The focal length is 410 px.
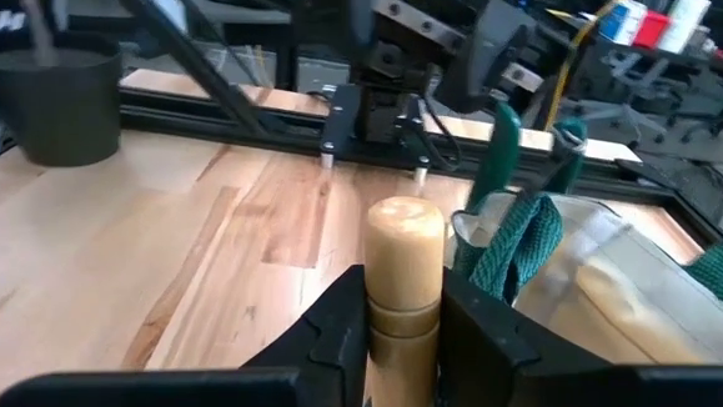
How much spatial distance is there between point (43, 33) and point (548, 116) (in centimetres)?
236.4

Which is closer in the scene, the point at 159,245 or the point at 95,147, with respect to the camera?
the point at 159,245

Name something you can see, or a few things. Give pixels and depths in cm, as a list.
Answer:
- wooden tool handle [405, 267]: 8.1 cm

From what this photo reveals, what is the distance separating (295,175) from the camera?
0.426 meters

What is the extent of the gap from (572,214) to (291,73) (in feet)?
4.324

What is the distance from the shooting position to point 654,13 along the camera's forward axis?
1769mm

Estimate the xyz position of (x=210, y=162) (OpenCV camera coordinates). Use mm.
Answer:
(-157, -42, 423)

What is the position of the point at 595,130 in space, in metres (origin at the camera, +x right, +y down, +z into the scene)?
(1.775, -0.555, 3.042)

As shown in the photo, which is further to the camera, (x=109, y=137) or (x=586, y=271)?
(x=109, y=137)

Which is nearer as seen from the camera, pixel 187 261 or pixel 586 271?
pixel 586 271

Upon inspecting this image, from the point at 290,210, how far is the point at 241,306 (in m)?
0.119

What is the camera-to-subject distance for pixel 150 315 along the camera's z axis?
0.861ft

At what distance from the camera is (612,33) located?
1806 mm

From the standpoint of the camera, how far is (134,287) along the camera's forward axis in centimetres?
27.9

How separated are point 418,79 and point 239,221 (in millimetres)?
234

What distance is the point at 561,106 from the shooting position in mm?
3133

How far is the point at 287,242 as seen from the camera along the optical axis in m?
0.340

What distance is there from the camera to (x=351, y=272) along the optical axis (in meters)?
0.099
